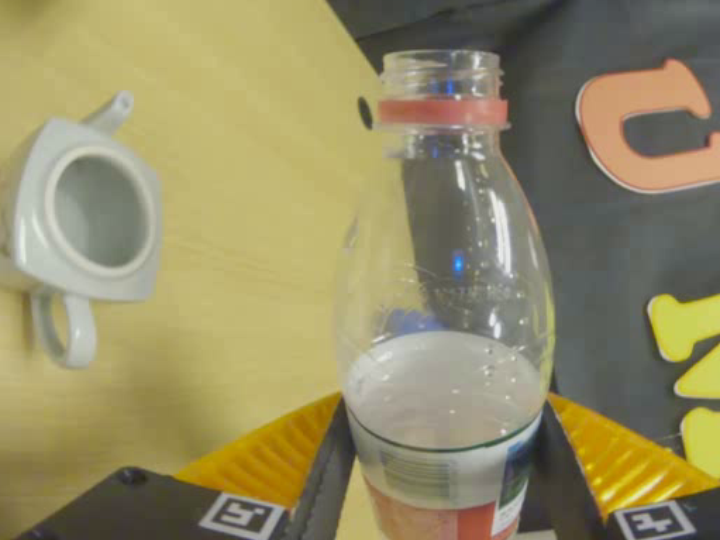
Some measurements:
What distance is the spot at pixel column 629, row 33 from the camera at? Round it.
approximately 0.72 m
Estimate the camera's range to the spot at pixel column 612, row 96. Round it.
approximately 0.69 m
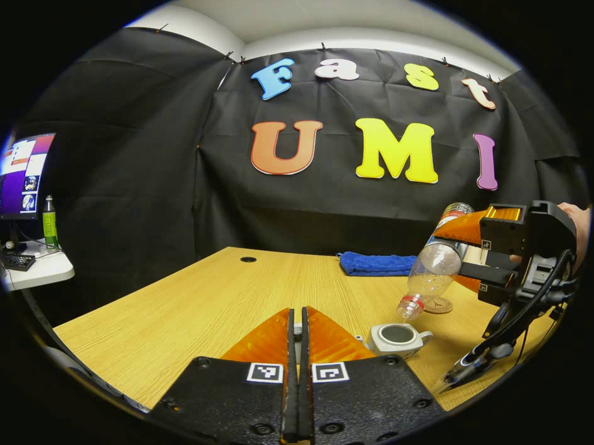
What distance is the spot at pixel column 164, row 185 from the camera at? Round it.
approximately 0.67 m
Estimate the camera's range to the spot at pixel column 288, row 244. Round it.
approximately 0.78 m
